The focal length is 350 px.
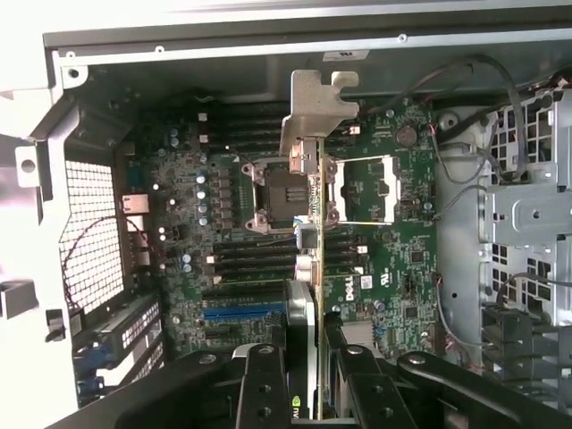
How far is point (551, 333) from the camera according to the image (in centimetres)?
29.2

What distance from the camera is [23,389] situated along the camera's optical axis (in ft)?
1.254

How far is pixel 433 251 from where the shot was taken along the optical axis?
363 millimetres

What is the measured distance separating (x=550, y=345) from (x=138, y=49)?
37.9 cm

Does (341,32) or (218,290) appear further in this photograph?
(218,290)

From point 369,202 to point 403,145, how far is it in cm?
6.5

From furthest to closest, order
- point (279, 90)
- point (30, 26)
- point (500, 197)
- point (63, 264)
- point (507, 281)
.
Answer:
point (507, 281)
point (279, 90)
point (500, 197)
point (63, 264)
point (30, 26)

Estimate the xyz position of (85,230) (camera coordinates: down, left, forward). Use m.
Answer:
(0.008, 0.141, 0.246)

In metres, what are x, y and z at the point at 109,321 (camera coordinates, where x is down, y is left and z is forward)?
(0.080, 0.136, 0.271)

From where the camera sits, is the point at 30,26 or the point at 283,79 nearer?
the point at 30,26

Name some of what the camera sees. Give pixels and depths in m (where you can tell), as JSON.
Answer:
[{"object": "gpu", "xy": [317, 241]}, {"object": "motherboard", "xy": [394, 260], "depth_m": 0.363}]

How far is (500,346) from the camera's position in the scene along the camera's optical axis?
0.300 meters

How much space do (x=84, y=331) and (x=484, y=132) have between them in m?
0.407

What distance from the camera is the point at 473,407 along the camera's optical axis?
8.4cm

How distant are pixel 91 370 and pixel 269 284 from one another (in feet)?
0.553

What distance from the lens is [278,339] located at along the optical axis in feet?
0.404

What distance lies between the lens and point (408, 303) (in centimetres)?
36.7

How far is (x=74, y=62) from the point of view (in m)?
0.196
